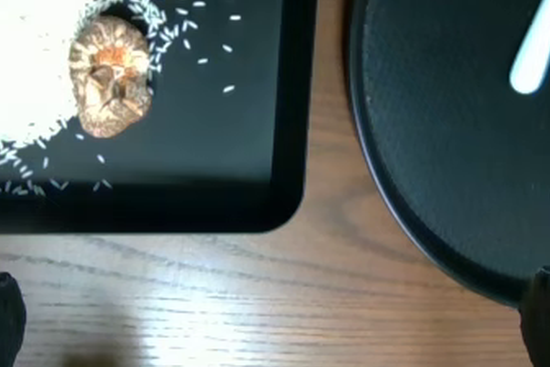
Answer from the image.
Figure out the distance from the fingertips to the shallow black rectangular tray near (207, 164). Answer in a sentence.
The shallow black rectangular tray near (207, 164) lies roughly 9.1 in from the fingertips.
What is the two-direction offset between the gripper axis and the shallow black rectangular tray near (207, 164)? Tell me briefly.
The gripper should go 1.6 in left and 3.9 in down.
